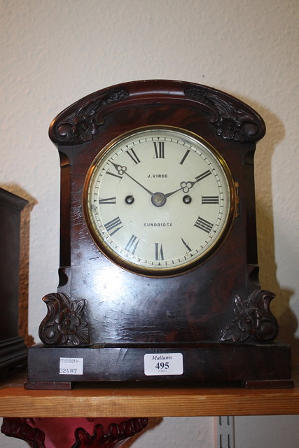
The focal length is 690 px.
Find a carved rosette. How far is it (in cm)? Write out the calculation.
Position in the image: (229, 117)
Edge pixels: (185, 89), (260, 138)
Apparent size = sqrt((260 - 185)^2 + (138 - 89)^2) = 90 px
True size: about 12.2 cm
Distance = focal length * true size / apparent size = 690 * 12.2 / 90 = 93.5 cm
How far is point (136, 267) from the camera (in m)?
0.910
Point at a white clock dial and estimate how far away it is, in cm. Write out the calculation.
Position in the image: (159, 199)
Edge pixels: (87, 222), (230, 178)
Apparent size = sqrt((230 - 87)^2 + (222 - 178)^2) = 150 px
True size: about 20.2 cm
Distance = focal length * true size / apparent size = 690 * 20.2 / 150 = 92.9 cm
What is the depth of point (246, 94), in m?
1.207
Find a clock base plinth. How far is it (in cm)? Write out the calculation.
Position in the image: (132, 364)
Edge pixels: (29, 366), (290, 364)
Apparent size = sqrt((290 - 29)^2 + (366 - 364)^2) = 261 px
True size: about 32.9 cm
Distance = focal length * true size / apparent size = 690 * 32.9 / 261 = 87.0 cm
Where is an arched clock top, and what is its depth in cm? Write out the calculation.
Position in the image: (160, 94)
Edge pixels: (53, 120), (253, 109)
Apparent size = sqrt((253 - 53)^2 + (120 - 109)^2) = 200 px
True size: about 27.4 cm
Distance = focal length * true size / apparent size = 690 * 27.4 / 200 = 94.5 cm
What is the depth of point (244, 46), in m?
1.221
